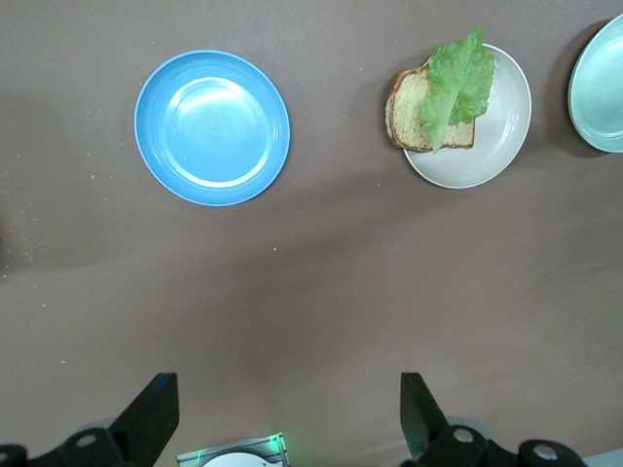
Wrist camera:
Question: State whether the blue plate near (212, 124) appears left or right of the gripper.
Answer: left

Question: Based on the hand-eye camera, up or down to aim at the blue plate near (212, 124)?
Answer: up

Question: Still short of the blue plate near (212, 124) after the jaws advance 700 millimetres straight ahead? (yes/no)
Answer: no

